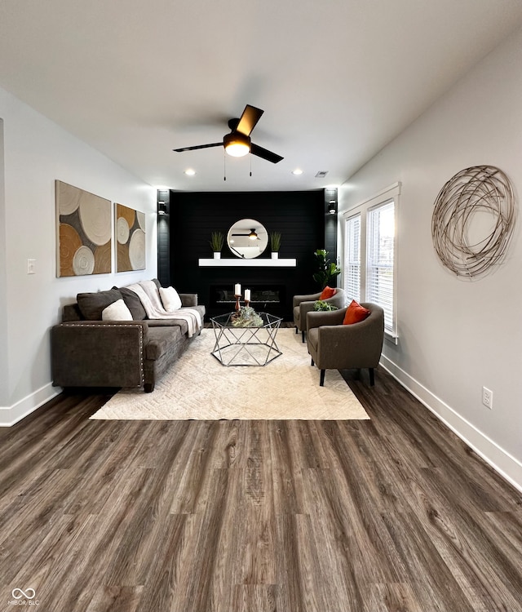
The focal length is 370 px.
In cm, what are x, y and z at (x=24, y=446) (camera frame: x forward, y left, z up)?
(254, 162, -96)

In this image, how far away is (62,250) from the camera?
3580 mm

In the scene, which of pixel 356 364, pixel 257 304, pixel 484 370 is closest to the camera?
pixel 484 370

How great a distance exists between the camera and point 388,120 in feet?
11.5

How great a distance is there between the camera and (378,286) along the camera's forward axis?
4820mm

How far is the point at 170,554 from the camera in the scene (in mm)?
1570

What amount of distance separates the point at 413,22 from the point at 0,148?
2926mm

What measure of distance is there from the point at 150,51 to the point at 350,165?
349 centimetres

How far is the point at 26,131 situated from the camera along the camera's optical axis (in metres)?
3.07

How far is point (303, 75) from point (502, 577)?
3025 mm

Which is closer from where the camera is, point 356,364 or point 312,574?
point 312,574

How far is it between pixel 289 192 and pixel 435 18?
5.39m

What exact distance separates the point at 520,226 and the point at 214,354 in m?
3.61

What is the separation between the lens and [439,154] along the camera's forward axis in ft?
9.94

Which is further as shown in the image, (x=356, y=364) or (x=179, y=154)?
(x=179, y=154)

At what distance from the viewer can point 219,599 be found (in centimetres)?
136

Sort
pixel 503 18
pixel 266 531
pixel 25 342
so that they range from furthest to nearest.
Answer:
pixel 25 342
pixel 503 18
pixel 266 531

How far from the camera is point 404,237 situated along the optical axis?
3775 millimetres

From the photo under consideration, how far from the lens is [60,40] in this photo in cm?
221

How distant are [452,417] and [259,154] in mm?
2862

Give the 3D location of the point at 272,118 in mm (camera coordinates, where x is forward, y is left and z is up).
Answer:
(3461, -103, 1746)

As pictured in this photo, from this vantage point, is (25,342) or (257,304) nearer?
(25,342)

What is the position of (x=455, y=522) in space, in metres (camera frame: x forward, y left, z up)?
(1.77, -0.93, -1.03)
